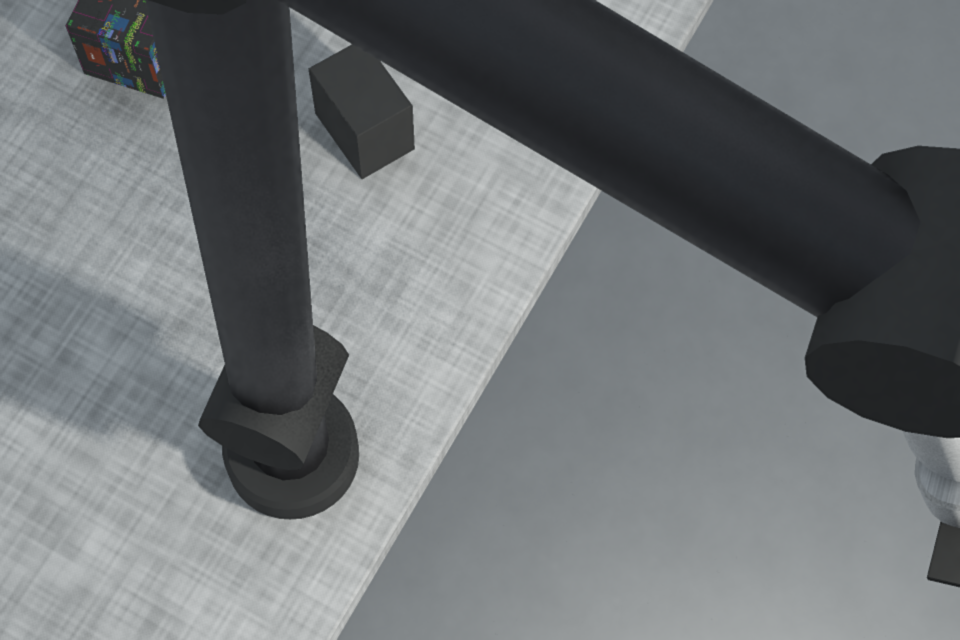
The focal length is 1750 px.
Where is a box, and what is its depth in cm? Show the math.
Position in the image: (362, 109)
Endpoints: (327, 58), (398, 158)
Span in the image = sqrt((398 - 327)**2 + (158 - 58)**2) = 123 px
Real span ~ 9.9 cm
Depth = focal length * real span / span in the image = 1750 * 9.9 / 123 = 140.9 cm
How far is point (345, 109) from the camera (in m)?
1.346
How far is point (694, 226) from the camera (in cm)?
63.3
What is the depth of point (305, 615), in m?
1.272
